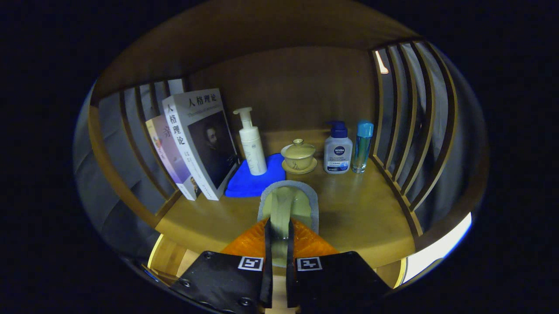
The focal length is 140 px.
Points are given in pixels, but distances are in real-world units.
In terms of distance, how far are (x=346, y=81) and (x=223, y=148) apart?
1.175ft

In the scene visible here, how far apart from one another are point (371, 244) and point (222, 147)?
0.383 meters

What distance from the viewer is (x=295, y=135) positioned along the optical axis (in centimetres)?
37.7

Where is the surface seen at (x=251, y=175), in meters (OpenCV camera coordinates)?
(-0.075, 0.033, 0.332)

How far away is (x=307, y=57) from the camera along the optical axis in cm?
24.7

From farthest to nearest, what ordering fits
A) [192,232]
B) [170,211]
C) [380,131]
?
[380,131]
[170,211]
[192,232]

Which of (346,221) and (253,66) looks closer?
(346,221)

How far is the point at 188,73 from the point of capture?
0.878ft

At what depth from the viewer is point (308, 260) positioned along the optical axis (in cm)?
6.1

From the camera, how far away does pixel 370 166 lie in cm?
33.1

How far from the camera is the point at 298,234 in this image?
0.101 meters

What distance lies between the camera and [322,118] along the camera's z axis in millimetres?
338

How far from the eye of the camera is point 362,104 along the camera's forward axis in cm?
29.6

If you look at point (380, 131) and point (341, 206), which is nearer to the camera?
point (341, 206)

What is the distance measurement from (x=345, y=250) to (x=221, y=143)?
35.5cm

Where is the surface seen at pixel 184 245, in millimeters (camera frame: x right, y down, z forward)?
(-190, 183, 179)

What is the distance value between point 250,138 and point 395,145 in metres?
0.318

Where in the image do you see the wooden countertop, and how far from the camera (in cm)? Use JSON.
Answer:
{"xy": [358, 213], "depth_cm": 21.8}
